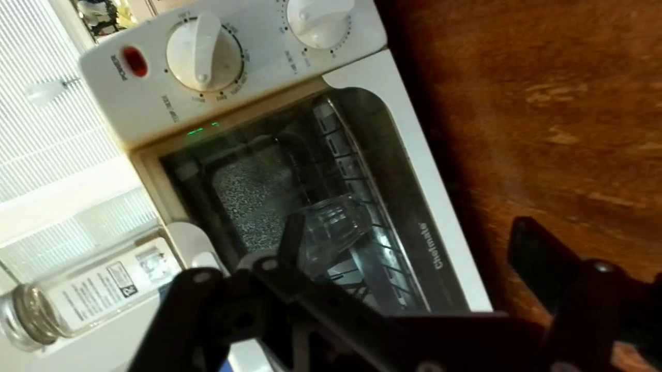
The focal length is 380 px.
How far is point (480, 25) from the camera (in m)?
0.21
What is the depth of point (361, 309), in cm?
8.9
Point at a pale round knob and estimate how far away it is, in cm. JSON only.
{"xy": [203, 52], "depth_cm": 20.1}
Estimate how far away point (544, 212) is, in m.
0.23
